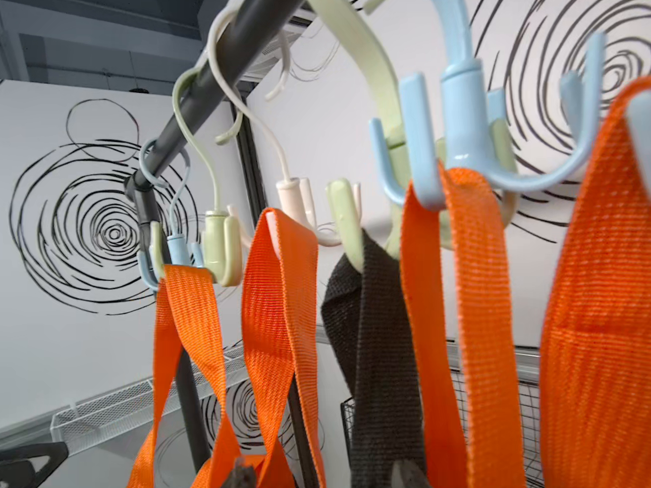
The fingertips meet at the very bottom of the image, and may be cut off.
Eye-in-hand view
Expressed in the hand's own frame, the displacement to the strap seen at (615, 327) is 8.6 centimetres right, 3.3 centimetres up and 2.4 centimetres forward.
